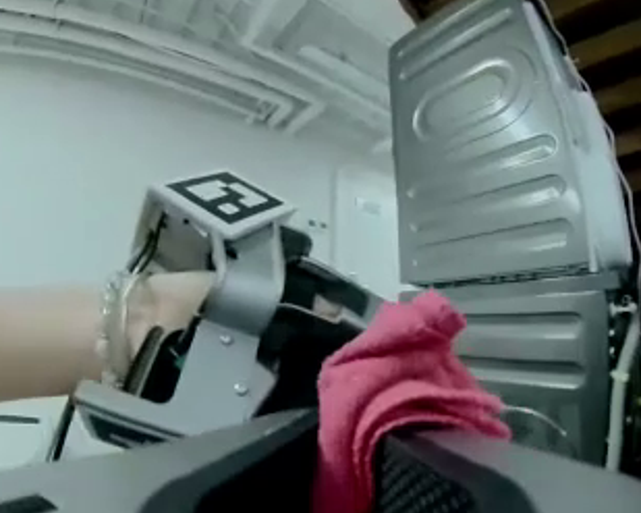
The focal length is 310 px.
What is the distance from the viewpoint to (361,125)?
2839 mm

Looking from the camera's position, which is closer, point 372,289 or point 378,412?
point 378,412

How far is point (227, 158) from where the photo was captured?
6.953ft

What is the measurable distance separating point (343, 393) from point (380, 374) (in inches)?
0.53

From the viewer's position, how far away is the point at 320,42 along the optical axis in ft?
5.843

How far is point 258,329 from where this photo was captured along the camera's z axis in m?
0.134

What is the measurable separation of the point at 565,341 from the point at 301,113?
220.1 cm

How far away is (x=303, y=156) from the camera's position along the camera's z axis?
2.505 meters

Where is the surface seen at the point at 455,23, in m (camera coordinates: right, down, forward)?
(0.371, -0.669, 0.726)

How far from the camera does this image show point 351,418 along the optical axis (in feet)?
0.299

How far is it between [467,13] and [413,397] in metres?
1.017

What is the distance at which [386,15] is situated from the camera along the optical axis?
56.27 inches

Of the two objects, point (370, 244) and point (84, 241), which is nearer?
point (84, 241)

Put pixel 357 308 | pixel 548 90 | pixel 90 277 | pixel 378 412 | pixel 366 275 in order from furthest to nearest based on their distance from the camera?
1. pixel 366 275
2. pixel 90 277
3. pixel 548 90
4. pixel 357 308
5. pixel 378 412

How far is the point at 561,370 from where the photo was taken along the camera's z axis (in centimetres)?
45.9

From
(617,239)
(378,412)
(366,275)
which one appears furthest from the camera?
(366,275)

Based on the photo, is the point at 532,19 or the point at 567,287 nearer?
the point at 567,287

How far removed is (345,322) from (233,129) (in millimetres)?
2325

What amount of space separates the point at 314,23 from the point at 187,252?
202.7 cm

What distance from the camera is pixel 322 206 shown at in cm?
254.3

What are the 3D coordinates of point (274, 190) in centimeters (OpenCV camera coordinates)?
(-34.3, -49.4, 230.6)

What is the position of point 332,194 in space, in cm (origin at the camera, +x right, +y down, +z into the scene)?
(10.0, -52.7, 261.5)

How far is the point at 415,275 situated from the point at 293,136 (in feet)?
6.693
